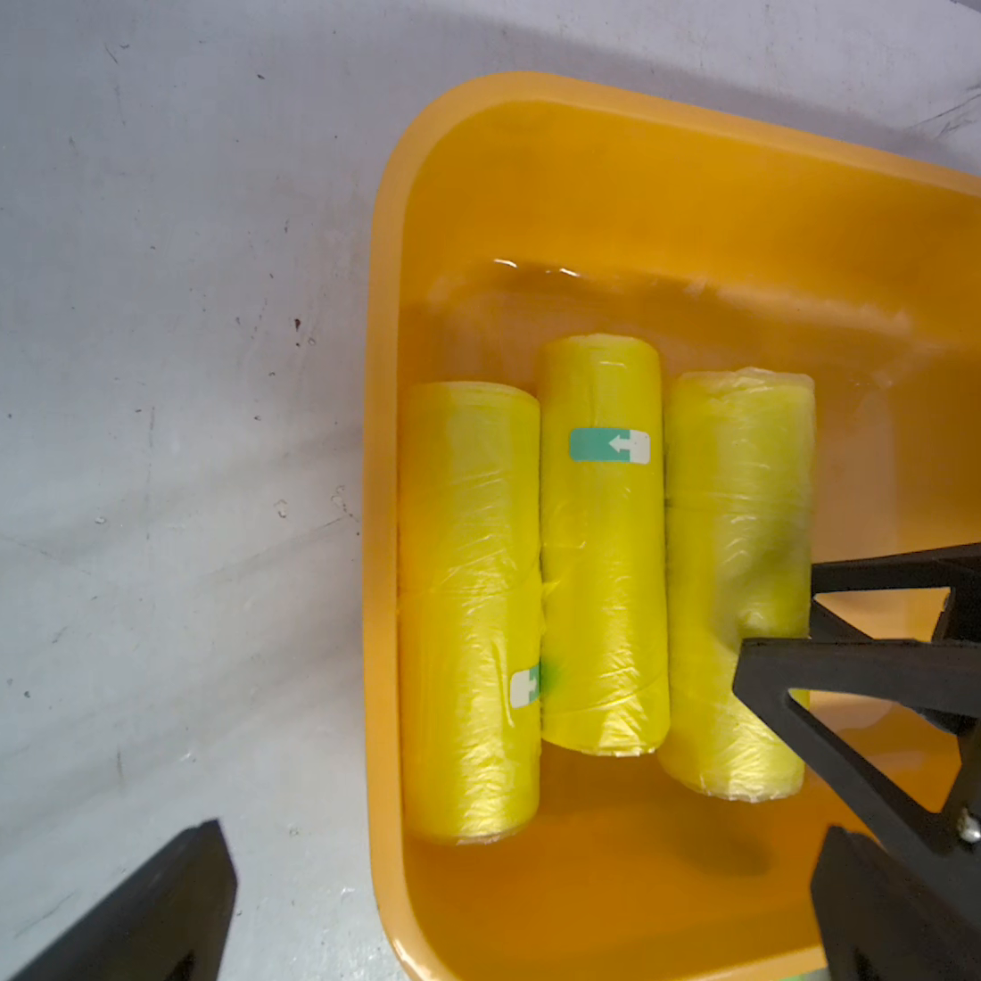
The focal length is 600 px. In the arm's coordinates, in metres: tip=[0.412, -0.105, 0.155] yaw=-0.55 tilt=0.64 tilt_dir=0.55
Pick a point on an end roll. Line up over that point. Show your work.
End roll: at (469, 610)
Where the gripper would land: (463, 743)
Offset right in the picture ≈ 0.002 m
Offset up in the picture ≈ 0.035 m
Picture right, in the arm's axes = (cos(yaw), sin(yaw)) = (cos(-0.55), sin(-0.55)) = (0.853, -0.523)
Picture up, in the arm's axes = (-sin(yaw), cos(yaw)) = (0.523, 0.853)
Move = offset right × picture right + offset up × picture up = 0.002 × (0.853, -0.523) + 0.035 × (0.523, 0.853) = (0.020, 0.029) m
Goal = tip + move = (0.412, -0.105) + (0.020, 0.029) = (0.432, -0.076) m
Length of the move = √(0.020² + 0.029²) = 0.035 m
Lined up already (within 0.02 m)? 0.035 ≥ 0.02, so no
